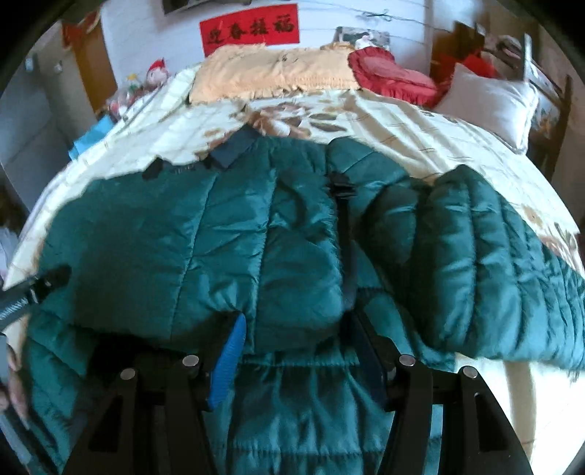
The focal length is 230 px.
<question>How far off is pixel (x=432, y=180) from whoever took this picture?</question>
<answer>211 millimetres</answer>
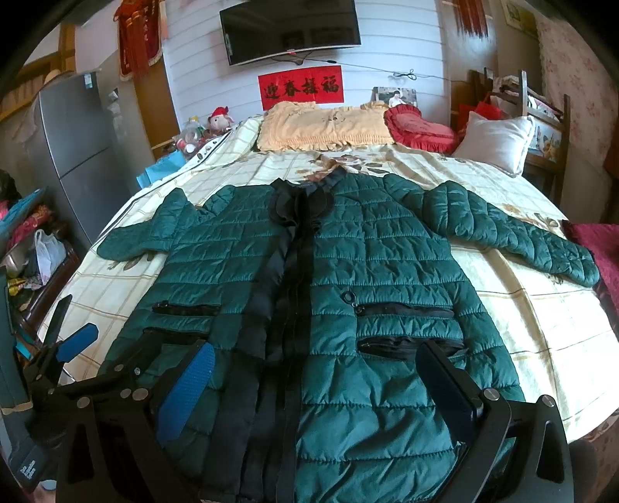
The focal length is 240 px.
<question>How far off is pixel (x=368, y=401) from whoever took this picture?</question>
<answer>167 millimetres</answer>
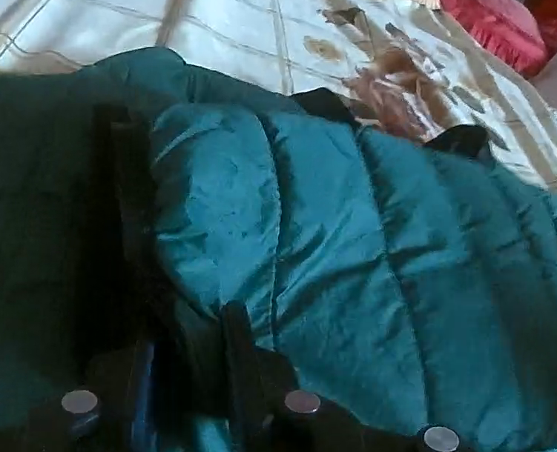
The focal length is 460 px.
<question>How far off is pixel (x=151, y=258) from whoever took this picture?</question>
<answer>119 millimetres</answer>
